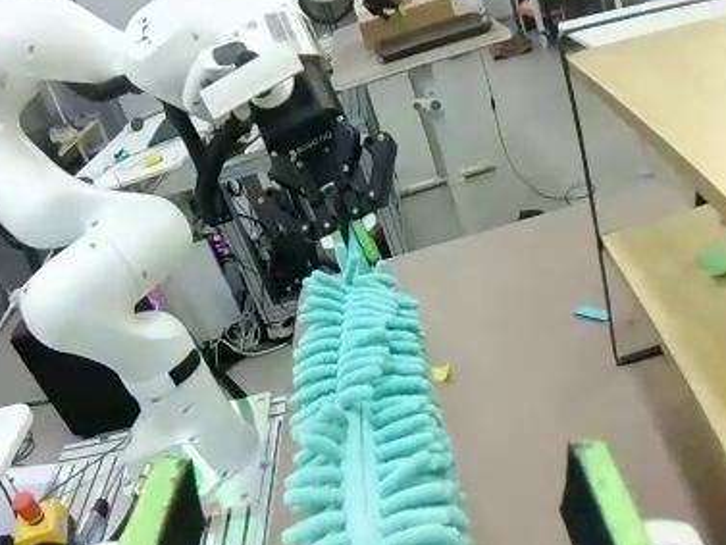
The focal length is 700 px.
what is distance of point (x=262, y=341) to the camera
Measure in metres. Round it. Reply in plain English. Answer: The depth at point (x=262, y=341) is 2.6 meters.
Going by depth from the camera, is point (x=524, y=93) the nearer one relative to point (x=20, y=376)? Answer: No
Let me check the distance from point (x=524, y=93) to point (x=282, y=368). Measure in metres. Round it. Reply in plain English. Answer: Going straight from point (x=524, y=93) to point (x=282, y=368) covers 2.7 meters.
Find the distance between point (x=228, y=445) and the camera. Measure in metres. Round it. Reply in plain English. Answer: The distance between the camera and point (x=228, y=445) comes out to 0.9 meters.
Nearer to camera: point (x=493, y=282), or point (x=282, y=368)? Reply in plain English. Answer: For point (x=493, y=282) versus point (x=282, y=368), closer to the camera is point (x=493, y=282).
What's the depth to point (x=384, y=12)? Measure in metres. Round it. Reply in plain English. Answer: The range from the camera to point (x=384, y=12) is 2.3 meters.
